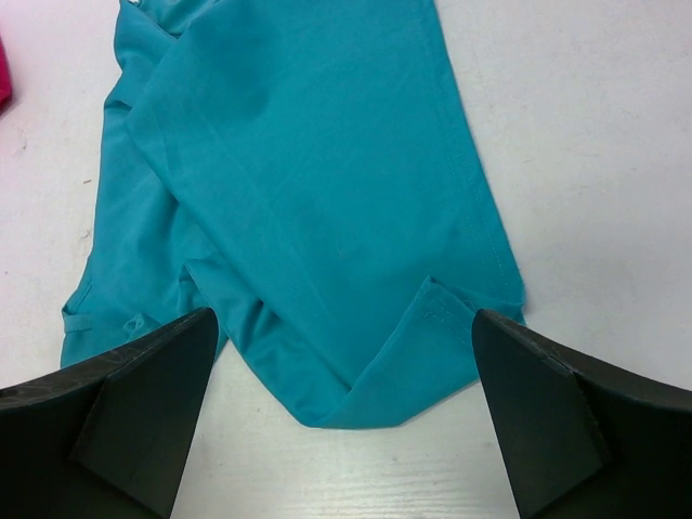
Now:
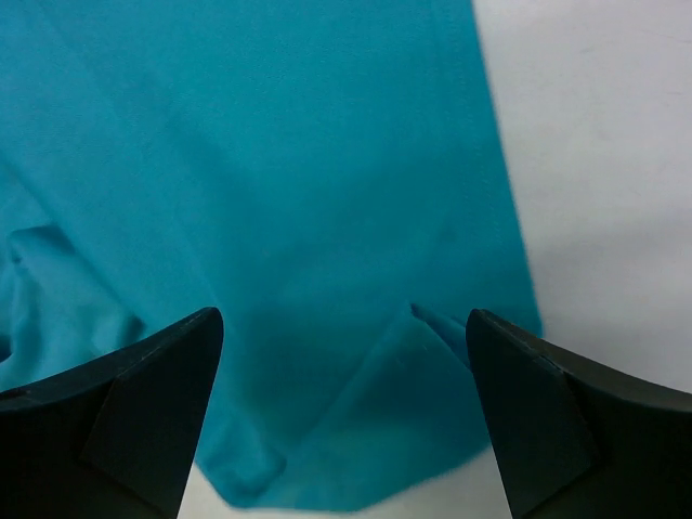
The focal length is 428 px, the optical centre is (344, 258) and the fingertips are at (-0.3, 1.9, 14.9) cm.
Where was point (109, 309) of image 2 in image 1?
[239, 299]
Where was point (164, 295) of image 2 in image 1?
[278, 283]
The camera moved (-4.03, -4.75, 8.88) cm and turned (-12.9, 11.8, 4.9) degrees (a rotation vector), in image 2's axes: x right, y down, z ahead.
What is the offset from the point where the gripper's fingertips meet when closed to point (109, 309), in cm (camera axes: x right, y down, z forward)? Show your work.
In image 1: (239, 299)
Lens distortion: small
Corrected for the turn = (239, 299) rotated by (12.9, -11.8, -4.9) degrees = (139, 215)
Shift in y = 215 - 309 = -94 px
Pixels from centre = 215 - 258 = -43 px
Depth = (focal length · move down - pixels from centre · move ahead) / shift = (428 · (-4.75) - (-43) · 8.88) / (-94) = (-2033 - (-381.84)) / (-94) = -1651.16 / (-94) = 17.6 cm
Right of the camera = (x - centre x) · depth / focal length = (109 - 344) · 17.6 / 428 = -9.7 cm
Down from the camera = (y - centre y) · depth / focal length = (309 - 258) · 17.6 / 428 = 2.1 cm
Offset = (right, down, depth) - fingertips = (-9.7, 2.1, 17.6) - (-0.3, 1.9, 14.9) = (-9.4, 0.2, 2.7) cm
Between the fingers? no
